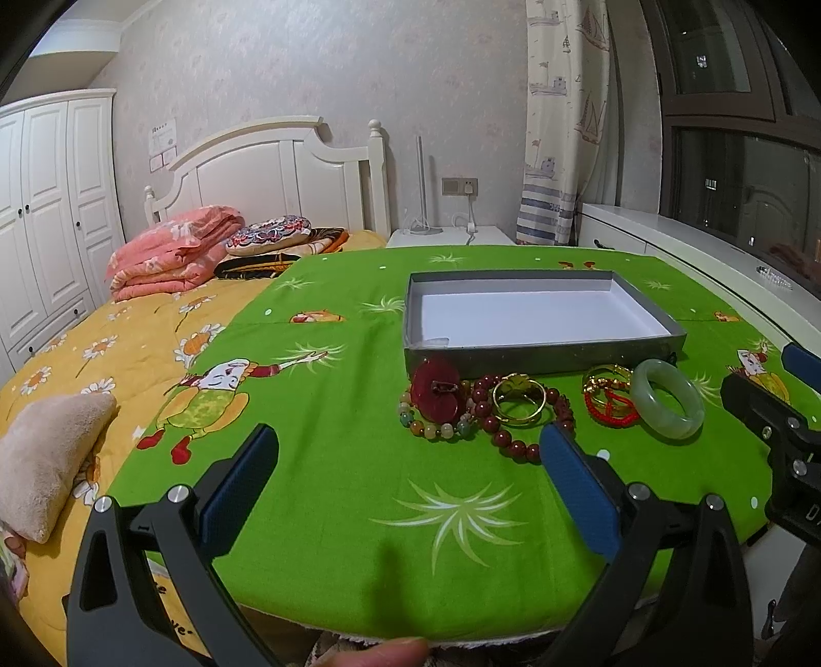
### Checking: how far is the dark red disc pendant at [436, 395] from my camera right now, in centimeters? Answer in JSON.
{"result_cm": 21.7}

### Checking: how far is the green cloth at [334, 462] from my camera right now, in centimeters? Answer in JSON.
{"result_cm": 19.7}

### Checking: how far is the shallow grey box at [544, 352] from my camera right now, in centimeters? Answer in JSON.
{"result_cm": 24.2}

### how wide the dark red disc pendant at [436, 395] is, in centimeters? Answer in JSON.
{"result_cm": 3.8}

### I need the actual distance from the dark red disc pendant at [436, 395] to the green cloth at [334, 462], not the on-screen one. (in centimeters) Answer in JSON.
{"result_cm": 8.4}

